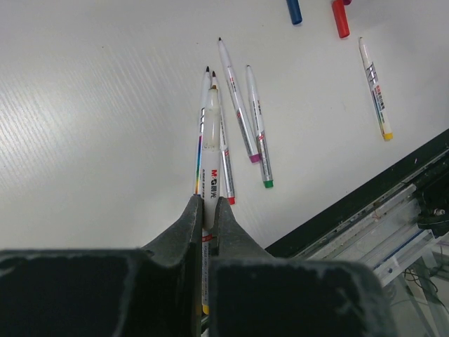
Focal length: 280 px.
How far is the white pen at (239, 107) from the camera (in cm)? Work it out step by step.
True span ≈ 13.1 cm
Edges: (219, 38), (255, 161)
Apparent span = sqrt((255 - 219)^2 + (161 - 38)^2) = 128 px
Distance = focal length * true span / apparent span = 280 * 13.1 / 128 = 28.7 cm
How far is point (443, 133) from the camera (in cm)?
37.7
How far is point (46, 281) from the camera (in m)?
0.032
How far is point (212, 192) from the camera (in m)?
0.138
